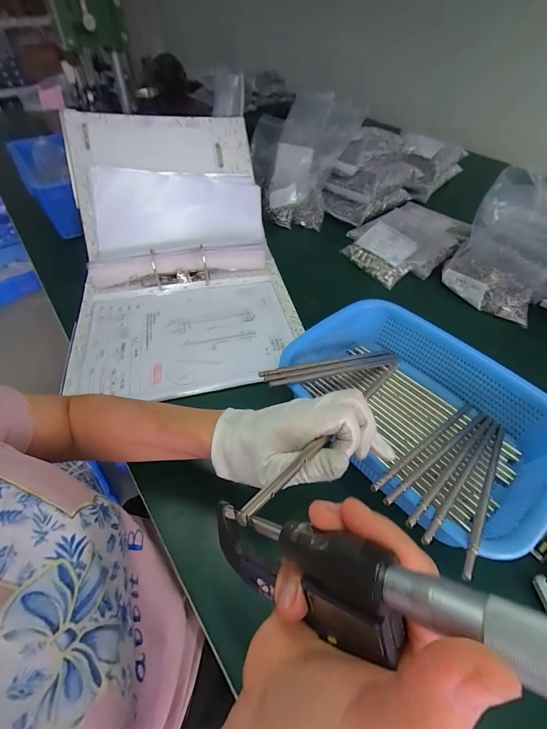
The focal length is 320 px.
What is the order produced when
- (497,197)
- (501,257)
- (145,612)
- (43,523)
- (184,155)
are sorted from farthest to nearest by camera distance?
(184,155) > (501,257) > (497,197) > (145,612) > (43,523)

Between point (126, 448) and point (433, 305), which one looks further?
point (433, 305)

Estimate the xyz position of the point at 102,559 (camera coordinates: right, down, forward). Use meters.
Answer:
(-0.122, 0.139, 0.234)

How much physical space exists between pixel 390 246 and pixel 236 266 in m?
0.287

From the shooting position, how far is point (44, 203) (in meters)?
0.607

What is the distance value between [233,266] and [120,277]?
0.624 feet

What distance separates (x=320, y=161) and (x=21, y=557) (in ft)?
2.446

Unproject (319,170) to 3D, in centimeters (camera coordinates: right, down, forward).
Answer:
(9.6, -40.6, 66.0)

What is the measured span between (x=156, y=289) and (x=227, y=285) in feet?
0.391

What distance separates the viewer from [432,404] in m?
0.415

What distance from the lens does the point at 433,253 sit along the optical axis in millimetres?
581

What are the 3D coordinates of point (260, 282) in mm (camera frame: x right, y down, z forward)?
(-22, -147, 568)

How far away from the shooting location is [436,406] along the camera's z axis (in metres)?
0.414

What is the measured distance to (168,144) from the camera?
0.594 m

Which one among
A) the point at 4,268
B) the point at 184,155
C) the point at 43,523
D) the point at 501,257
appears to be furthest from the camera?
the point at 4,268

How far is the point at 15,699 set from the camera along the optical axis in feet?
0.509

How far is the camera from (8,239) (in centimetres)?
133.5

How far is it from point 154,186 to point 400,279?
0.482 metres

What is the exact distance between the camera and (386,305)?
446 mm

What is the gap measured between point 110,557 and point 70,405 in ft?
0.482

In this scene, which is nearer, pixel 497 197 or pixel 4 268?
pixel 497 197

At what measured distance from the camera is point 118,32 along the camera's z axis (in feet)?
2.443

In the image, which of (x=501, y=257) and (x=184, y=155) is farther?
(x=184, y=155)
